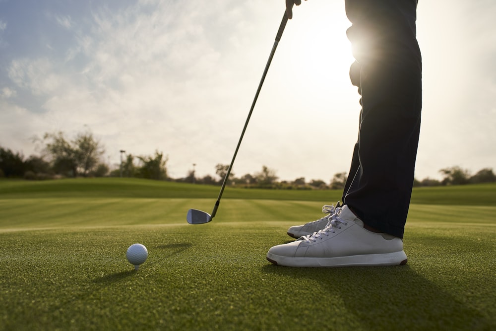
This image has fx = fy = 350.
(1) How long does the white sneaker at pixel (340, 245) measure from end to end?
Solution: 268 mm
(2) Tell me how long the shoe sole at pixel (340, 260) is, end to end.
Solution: 272 mm
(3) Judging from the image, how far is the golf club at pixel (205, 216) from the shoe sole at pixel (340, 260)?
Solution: 702 mm
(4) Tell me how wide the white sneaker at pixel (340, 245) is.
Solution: 116 mm
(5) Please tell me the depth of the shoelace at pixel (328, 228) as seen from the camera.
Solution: 760 mm
